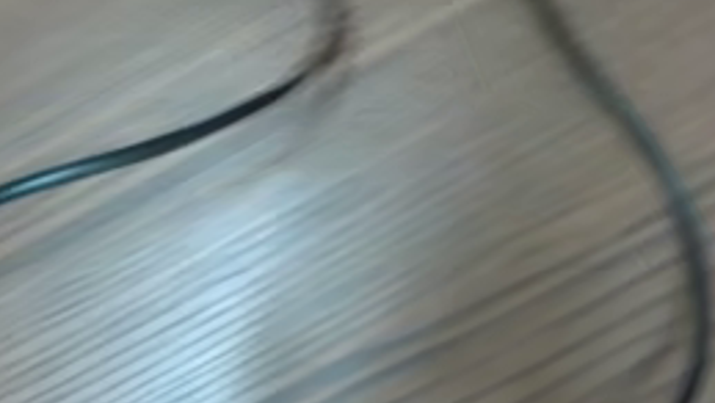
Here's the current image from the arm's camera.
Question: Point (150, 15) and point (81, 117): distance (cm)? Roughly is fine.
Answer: I'd say 4 cm.

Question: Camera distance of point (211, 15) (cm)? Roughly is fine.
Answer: Approximately 32 cm.

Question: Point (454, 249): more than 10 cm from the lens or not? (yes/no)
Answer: Yes

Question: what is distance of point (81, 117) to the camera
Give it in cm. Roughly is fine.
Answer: Looks like 32 cm.

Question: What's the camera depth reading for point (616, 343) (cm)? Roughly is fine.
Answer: That's 31 cm.

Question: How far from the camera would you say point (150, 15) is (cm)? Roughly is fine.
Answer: It's 32 cm away.

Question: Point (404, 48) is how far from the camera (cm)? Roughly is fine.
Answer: Close to 32 cm.

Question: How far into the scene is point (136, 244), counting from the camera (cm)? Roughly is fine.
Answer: About 31 cm from the camera.

